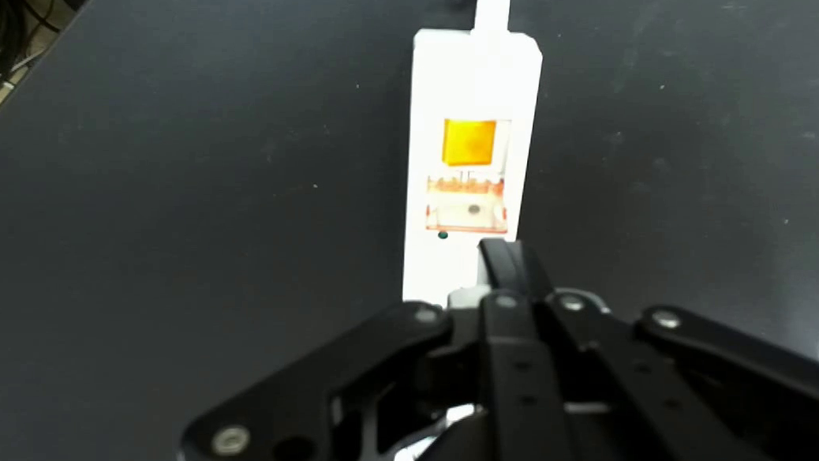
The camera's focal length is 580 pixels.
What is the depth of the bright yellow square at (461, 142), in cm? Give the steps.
Real size ≈ 2.0 cm
Opposite edges: (443, 142), (493, 144)
Size in the image = √((493 - 443)² + (144 - 142)²) = 50 px
Depth = focal length × real size / size in the image = 580 × 2.0 / 50 = 23.2 cm
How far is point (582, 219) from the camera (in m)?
0.29
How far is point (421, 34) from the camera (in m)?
0.25
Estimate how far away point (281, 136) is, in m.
0.28
